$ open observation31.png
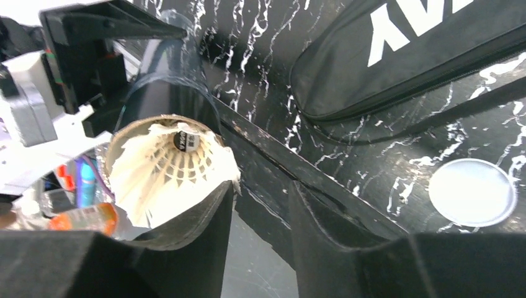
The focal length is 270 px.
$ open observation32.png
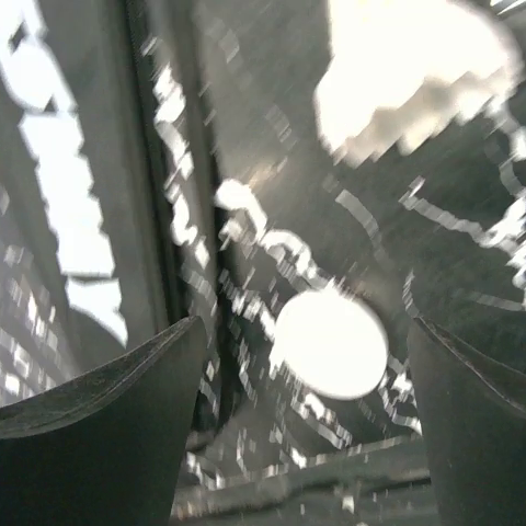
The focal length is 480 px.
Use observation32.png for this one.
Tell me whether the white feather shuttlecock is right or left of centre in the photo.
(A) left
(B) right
B
